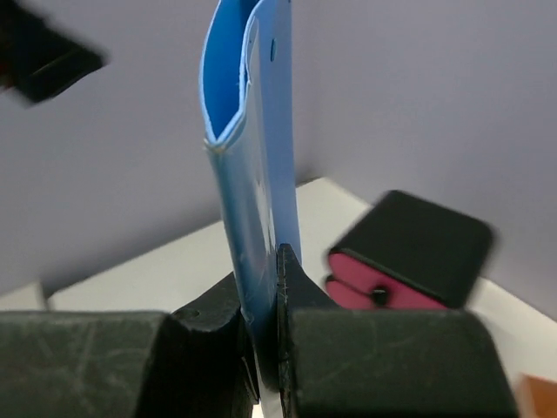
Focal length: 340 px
**Give me the depth of point (117, 234). (in centimetres) Tell me briefly.**
Approximately 71.1 cm.

**Give me the depth of point (486, 200). (in centimetres) Tell me briefly.**
Approximately 61.2 cm.

**Give me the depth of point (336, 104). (in centimetres) Tell me briefly.**
Approximately 82.5 cm.

**Give me the depth of point (0, 191). (in centimetres) Tell me briefly.**
Approximately 54.8 cm.

**Give me the depth of point (204, 222). (in centimetres) Tell me briefly.**
Approximately 84.5 cm.

**Give me the depth of point (361, 269). (in centimetres) Tell me briefly.**
Approximately 46.3 cm.

**Depth to point (381, 40), please. (in centimetres) Answer in a sentence.**
It's roughly 66.4 cm from the lens.

**What distance separates point (486, 200) from point (204, 222) (centimetres)? Tell me briefly.**
About 61.0 cm apart.

